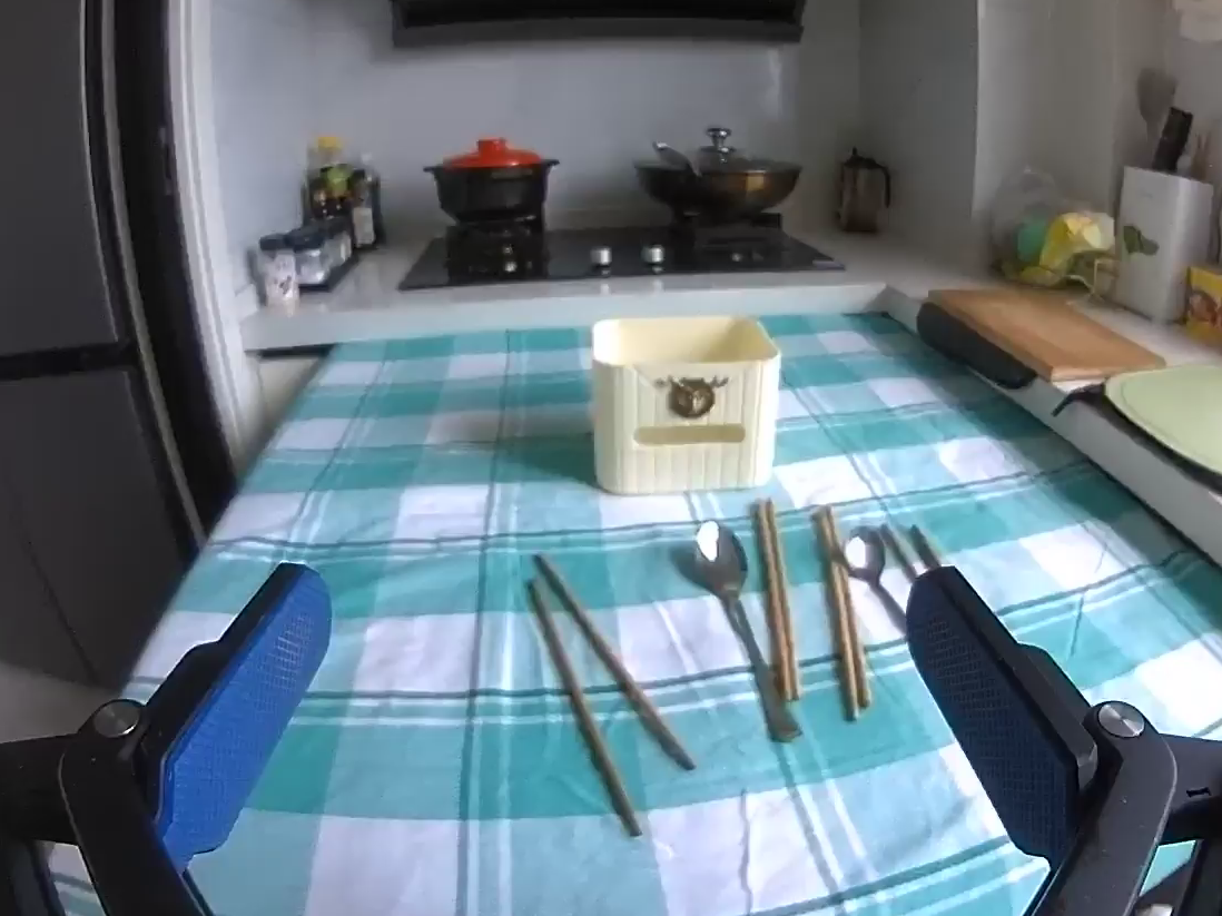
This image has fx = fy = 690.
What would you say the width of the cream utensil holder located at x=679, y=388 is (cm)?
15.8 cm.
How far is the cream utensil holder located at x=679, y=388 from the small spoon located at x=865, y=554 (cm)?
20.5 cm.
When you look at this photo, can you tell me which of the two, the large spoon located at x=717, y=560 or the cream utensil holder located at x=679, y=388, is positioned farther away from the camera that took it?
The cream utensil holder.
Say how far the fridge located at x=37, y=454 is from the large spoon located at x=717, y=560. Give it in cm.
120.1 cm.
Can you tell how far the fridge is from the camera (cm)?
91.4 cm.
